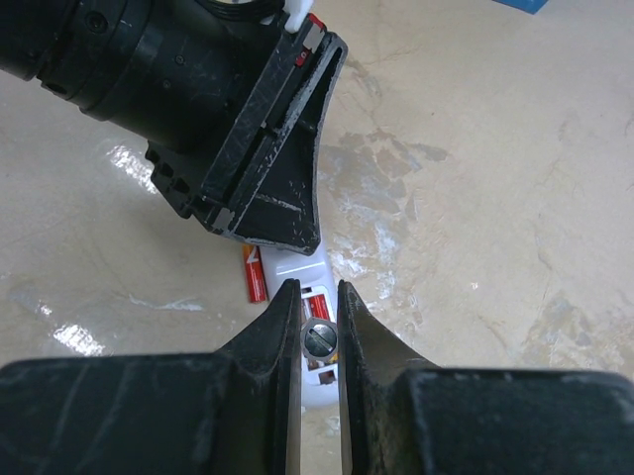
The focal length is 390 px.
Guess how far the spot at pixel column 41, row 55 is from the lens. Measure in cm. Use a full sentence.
The distance between the lens and the spot at pixel column 41, row 55 is 11.6 cm.

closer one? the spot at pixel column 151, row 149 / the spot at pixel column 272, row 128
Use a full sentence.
Of the two, the spot at pixel column 151, row 149 and the spot at pixel column 272, row 128, the one nearest the camera is the spot at pixel column 272, row 128.

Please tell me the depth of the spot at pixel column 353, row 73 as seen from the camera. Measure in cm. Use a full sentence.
The spot at pixel column 353, row 73 has a depth from the camera of 31.8 cm.

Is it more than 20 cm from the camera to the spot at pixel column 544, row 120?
Yes.

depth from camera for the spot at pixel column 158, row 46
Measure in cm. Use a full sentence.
The depth at the spot at pixel column 158, row 46 is 12.7 cm.

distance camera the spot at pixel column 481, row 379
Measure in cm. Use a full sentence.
The picture puts the spot at pixel column 481, row 379 at a depth of 3.3 cm.

